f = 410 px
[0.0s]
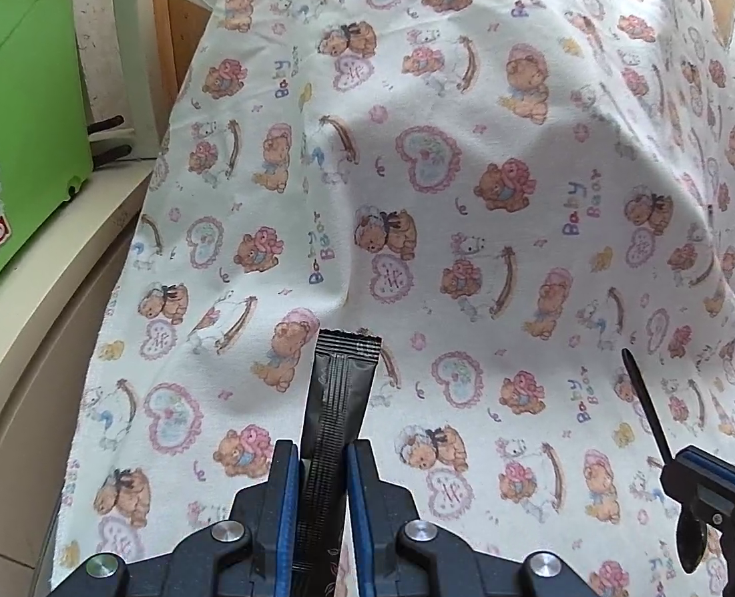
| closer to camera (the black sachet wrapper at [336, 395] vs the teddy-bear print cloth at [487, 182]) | the black sachet wrapper |
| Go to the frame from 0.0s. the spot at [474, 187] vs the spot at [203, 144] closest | the spot at [474, 187] |
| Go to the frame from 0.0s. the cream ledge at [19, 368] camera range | 20.6 cm |
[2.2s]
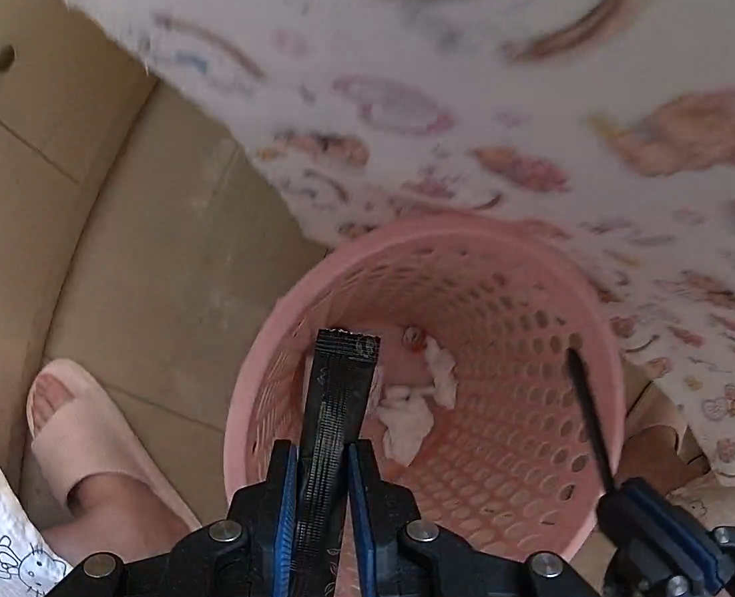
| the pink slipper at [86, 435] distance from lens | 28.8 cm |
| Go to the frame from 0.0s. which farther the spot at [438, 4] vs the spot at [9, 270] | the spot at [9, 270] |
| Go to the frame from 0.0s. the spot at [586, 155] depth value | 19.2 cm |
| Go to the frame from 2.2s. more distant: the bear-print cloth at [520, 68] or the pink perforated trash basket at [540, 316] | the pink perforated trash basket |
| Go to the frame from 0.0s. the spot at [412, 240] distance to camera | 22.8 cm |
